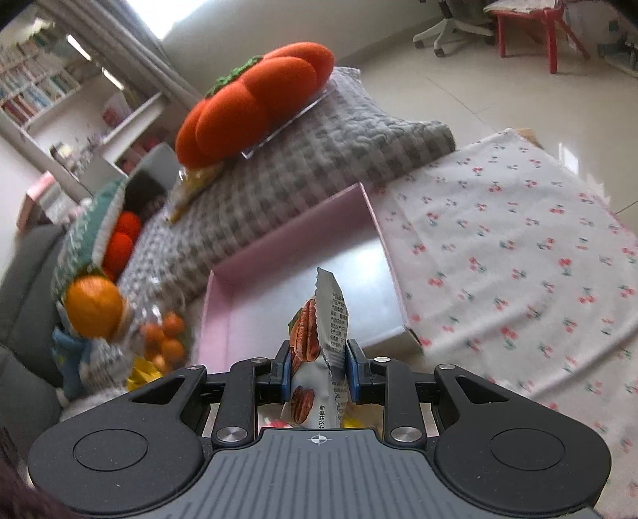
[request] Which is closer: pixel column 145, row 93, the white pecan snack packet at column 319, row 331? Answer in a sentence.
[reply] For pixel column 145, row 93 versus the white pecan snack packet at column 319, row 331, closer to the camera is the white pecan snack packet at column 319, row 331.
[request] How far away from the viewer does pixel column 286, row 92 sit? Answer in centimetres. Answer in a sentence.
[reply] The camera is separated from pixel column 286, row 92 by 41.0 centimetres.
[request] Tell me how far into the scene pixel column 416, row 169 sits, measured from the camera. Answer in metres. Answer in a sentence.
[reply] From where the picture was taken, pixel column 416, row 169 is about 0.361 metres away.
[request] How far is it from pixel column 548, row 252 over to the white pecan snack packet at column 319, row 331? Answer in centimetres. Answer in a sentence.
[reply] Measured in 3D, the distance from pixel column 548, row 252 to the white pecan snack packet at column 319, row 331 is 23.1 centimetres.
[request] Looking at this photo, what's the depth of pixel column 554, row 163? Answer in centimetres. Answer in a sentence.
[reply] From where the picture was taken, pixel column 554, row 163 is about 24.4 centimetres away.
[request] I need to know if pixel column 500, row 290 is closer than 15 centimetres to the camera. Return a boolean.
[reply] false
